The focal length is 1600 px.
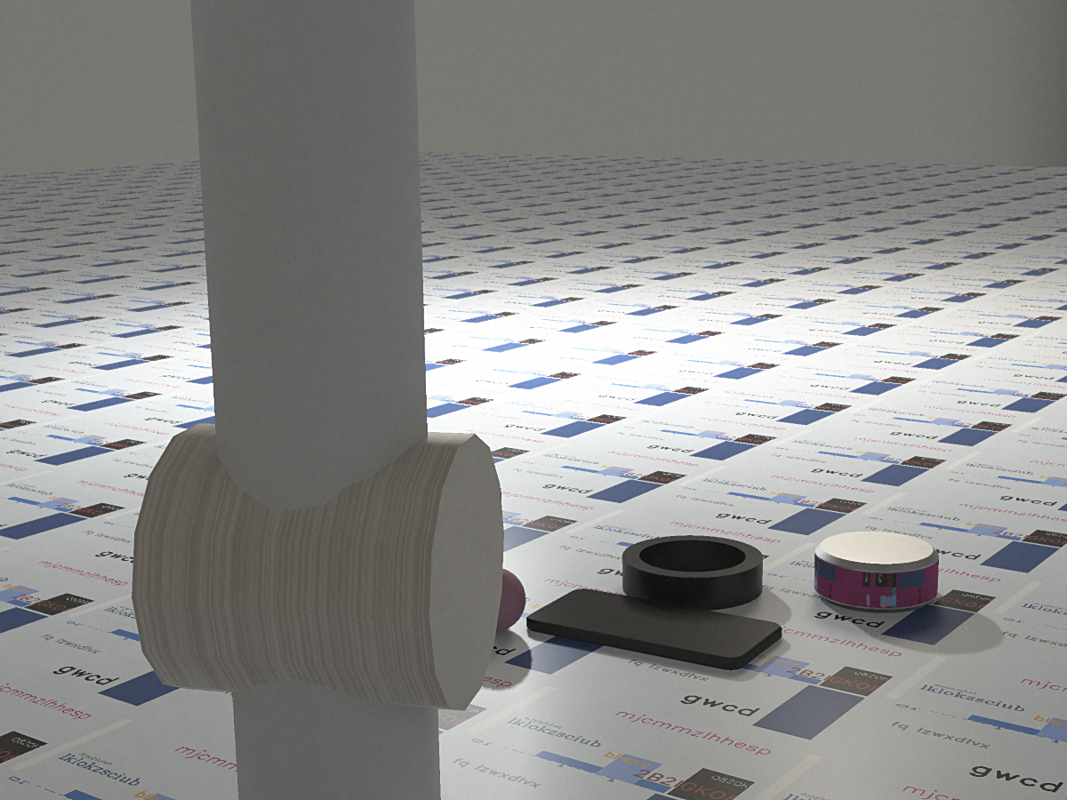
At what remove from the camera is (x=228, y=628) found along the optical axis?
60.7 centimetres

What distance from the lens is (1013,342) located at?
210.5cm

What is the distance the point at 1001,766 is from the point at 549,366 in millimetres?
1191

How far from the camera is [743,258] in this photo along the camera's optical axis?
305.0cm

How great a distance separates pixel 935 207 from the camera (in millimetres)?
4002

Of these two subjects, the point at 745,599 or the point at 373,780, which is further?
the point at 745,599

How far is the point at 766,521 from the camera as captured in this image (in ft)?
4.303

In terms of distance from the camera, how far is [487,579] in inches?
26.16

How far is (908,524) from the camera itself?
1295 millimetres

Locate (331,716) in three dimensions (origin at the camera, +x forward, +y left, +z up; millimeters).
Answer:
(620, 78, -122)

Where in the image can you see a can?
(876, 572)

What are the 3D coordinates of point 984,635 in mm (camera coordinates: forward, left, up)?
(1046, -295, -154)

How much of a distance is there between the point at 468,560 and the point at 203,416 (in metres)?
1.161

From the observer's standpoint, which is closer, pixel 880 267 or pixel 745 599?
pixel 745 599

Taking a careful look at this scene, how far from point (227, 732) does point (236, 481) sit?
0.345 meters

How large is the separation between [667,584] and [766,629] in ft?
0.293

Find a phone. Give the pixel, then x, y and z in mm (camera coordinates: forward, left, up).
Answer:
(656,628), at (1044, -80, -149)

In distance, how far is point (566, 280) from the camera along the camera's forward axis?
2783 millimetres
